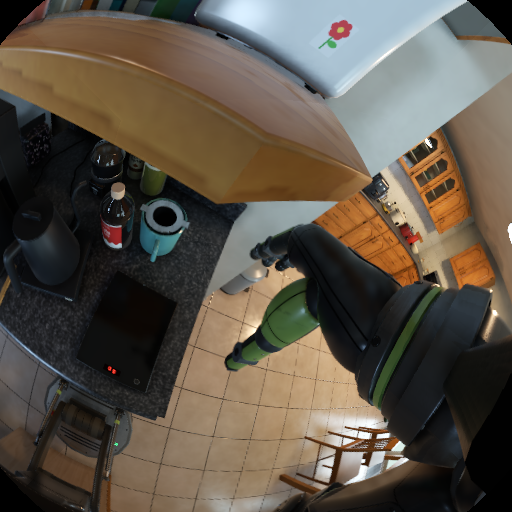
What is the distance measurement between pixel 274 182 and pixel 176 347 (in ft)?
1.590

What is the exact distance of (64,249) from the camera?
266 mm

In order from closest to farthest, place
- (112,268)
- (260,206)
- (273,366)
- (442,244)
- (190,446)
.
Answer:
(112,268), (260,206), (190,446), (273,366), (442,244)

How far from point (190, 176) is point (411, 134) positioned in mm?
570

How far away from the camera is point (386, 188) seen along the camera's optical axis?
2.013m

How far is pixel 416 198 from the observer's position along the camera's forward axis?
97.48 inches

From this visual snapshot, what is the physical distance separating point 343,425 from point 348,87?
9.012 feet

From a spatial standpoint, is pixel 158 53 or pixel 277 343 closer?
pixel 158 53

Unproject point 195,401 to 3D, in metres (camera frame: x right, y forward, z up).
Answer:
(-0.412, 1.067, -0.990)

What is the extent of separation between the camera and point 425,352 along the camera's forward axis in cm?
3.8

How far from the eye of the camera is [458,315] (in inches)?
1.32

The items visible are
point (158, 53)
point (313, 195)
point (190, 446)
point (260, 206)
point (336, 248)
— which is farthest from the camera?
point (190, 446)

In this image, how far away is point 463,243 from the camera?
237.9 centimetres

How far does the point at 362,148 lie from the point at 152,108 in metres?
0.535

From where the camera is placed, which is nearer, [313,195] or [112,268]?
[313,195]

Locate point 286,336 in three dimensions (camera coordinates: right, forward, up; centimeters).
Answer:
(1.7, 10.4, -4.5)

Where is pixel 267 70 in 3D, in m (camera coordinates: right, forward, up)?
(0.008, 0.096, 0.128)

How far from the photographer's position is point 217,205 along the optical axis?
645 millimetres

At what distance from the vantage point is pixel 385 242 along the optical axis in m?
2.622

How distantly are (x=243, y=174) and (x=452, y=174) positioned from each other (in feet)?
11.093

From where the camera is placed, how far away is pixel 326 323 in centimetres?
7.9

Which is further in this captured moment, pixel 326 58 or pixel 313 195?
pixel 326 58
